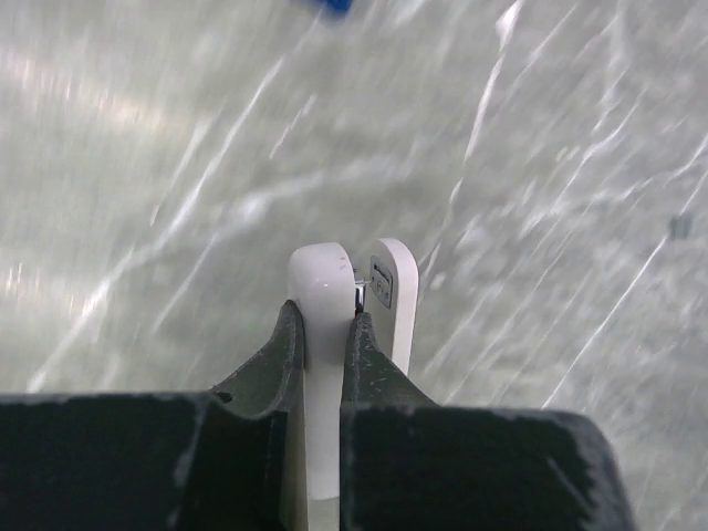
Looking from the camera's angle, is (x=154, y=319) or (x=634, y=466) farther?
(x=634, y=466)

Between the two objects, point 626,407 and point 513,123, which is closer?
point 513,123

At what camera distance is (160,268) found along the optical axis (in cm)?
21.3

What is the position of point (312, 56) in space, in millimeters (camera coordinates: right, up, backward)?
(-21, 108, -221)

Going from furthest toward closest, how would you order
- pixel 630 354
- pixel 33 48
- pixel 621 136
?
pixel 630 354 → pixel 621 136 → pixel 33 48

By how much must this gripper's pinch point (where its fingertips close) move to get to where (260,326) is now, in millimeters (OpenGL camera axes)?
(-44, -14, -86)

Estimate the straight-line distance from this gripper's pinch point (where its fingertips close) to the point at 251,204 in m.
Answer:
0.101

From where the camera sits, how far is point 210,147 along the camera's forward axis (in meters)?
0.212

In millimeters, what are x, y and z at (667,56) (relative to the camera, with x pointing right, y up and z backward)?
(224, 150, -304)

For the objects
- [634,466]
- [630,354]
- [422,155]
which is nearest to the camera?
[422,155]

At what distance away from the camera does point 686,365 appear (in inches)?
14.67

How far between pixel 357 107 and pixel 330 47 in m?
0.033

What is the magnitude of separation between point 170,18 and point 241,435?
215 millimetres

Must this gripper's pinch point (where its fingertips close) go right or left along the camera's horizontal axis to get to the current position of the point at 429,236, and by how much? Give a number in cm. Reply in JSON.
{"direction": "right", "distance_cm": 5.3}

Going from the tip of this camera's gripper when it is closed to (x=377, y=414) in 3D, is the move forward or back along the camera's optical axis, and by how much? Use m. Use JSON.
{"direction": "back", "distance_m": 0.116}

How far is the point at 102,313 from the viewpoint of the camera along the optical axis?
0.207 metres

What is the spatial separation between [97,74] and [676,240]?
40.5 cm

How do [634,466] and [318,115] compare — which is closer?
[318,115]

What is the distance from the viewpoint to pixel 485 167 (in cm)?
26.8

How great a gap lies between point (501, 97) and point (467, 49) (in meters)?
0.036

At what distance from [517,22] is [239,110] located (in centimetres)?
17.6

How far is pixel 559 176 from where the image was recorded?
0.948 feet

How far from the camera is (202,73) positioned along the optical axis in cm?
20.5

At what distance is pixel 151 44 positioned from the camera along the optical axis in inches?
7.69

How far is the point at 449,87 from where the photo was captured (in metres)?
0.250

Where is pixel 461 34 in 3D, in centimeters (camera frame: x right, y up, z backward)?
(6.3, 13.4, -24.7)

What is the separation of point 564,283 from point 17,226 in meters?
0.323
